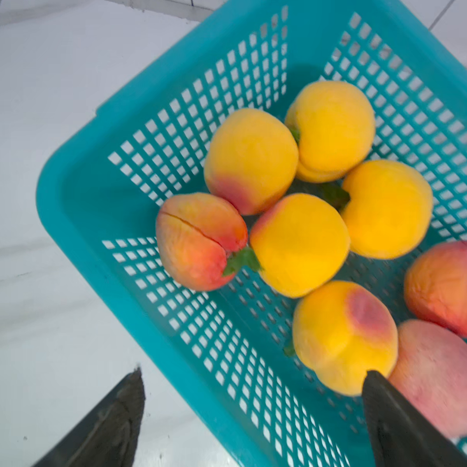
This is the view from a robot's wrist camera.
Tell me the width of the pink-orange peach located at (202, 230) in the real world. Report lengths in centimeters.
6.6 centimeters
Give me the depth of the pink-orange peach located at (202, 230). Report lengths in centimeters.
18.2 centimeters
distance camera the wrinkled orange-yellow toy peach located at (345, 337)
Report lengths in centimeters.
18.2 centimeters
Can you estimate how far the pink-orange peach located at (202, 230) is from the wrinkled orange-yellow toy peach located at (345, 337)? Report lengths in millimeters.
121 millimeters
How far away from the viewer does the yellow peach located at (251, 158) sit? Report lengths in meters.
0.188 meters
